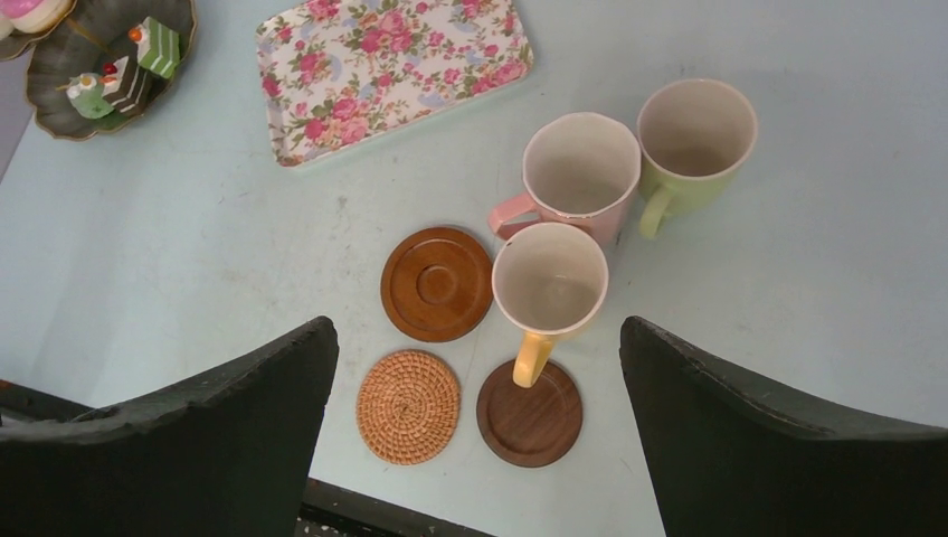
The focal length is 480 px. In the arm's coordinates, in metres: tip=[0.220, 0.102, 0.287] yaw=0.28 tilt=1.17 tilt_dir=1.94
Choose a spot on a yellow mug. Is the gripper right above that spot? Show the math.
Yellow mug: pixel (551, 269)
Going straight down, the gripper lands at: (544, 372)
Gap right in the picture ≈ 0.006 m
Gap up in the picture ≈ 0.087 m
Picture right, in the arm's axes = (cos(yaw), sin(yaw)) = (cos(0.28), sin(0.28)) = (0.961, 0.276)
Picture up, in the arm's axes = (-sin(yaw), cos(yaw)) = (-0.276, 0.961)
Move = gap right · picture right + gap up · picture up = 0.006 · (0.961, 0.276) + 0.087 · (-0.276, 0.961) = (-0.018, 0.085) m
Target = tip + move = (0.220, 0.102) + (-0.018, 0.085) = (0.202, 0.187) m
Distance to move = √((-0.018)² + 0.085²) = 0.087 m
Lined up (within 0.02 m)? 0.087 ≥ 0.02, so no
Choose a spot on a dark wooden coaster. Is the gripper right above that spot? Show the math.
Dark wooden coaster: pixel (528, 416)
Going straight down, the gripper lands at: (544, 372)
Gap right in the picture ≈ -0.021 m
Gap up in the picture ≈ -0.033 m
Picture right, in the arm's axes = (cos(yaw), sin(yaw)) = (cos(0.28), sin(0.28)) = (0.961, 0.276)
Picture up, in the arm's axes = (-sin(yaw), cos(yaw)) = (-0.276, 0.961)
Move = gap right · picture right + gap up · picture up = -0.021 · (0.961, 0.276) + (-0.033) · (-0.276, 0.961) = (-0.011, -0.038) m
Target = tip + move = (0.220, 0.102) + (-0.011, -0.038) = (0.209, 0.064) m
Distance to move = √((-0.011)² + (-0.038)²) = 0.040 m
Lined up (within 0.02 m)? 0.040 ≥ 0.02, so no
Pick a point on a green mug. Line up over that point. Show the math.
Green mug: pixel (695, 116)
Going straight down, the gripper lands at: (544, 372)
Gap right in the picture ≈ 0.126 m
Gap up in the picture ≈ 0.189 m
Picture right, in the arm's axes = (cos(yaw), sin(yaw)) = (cos(0.28), sin(0.28)) = (0.961, 0.276)
Picture up, in the arm's axes = (-sin(yaw), cos(yaw)) = (-0.276, 0.961)
Move = gap right · picture right + gap up · picture up = 0.126 · (0.961, 0.276) + 0.189 · (-0.276, 0.961) = (0.069, 0.216) m
Target = tip + move = (0.220, 0.102) + (0.069, 0.216) = (0.289, 0.318) m
Distance to move = √(0.069² + 0.216²) = 0.227 m
Lined up before moving (within 0.02 m)? 0.227 ≥ 0.02, so no
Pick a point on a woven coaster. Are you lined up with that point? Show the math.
Woven coaster: pixel (409, 392)
Going straight down, the gripper lands at: (544, 372)
Gap right in the picture ≈ -0.127 m
Gap up in the picture ≈ -0.011 m
Picture right, in the arm's axes = (cos(yaw), sin(yaw)) = (cos(0.28), sin(0.28)) = (0.961, 0.276)
Picture up, in the arm's axes = (-sin(yaw), cos(yaw)) = (-0.276, 0.961)
Move = gap right · picture right + gap up · picture up = -0.127 · (0.961, 0.276) + (-0.011) · (-0.276, 0.961) = (-0.119, -0.046) m
Target = tip + move = (0.220, 0.102) + (-0.119, -0.046) = (0.101, 0.056) m
Distance to move = √((-0.119)² + (-0.046)²) = 0.128 m
Lined up (within 0.02 m)? 0.128 ≥ 0.02, so no
